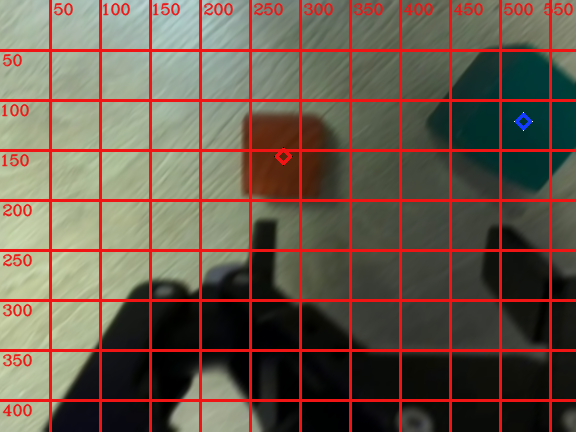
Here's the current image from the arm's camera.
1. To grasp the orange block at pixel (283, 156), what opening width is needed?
Approximately 4.0 cm.
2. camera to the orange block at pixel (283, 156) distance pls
Approximately 22.6 cm.
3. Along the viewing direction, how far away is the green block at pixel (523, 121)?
Its depth is about 21.3 cm.
